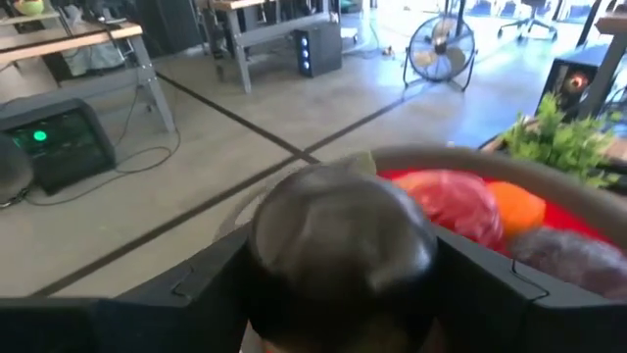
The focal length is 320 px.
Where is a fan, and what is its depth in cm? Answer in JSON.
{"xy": [441, 49], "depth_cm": 279.8}
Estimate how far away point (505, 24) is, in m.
3.77
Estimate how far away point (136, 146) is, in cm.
254.0
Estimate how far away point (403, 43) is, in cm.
382.0
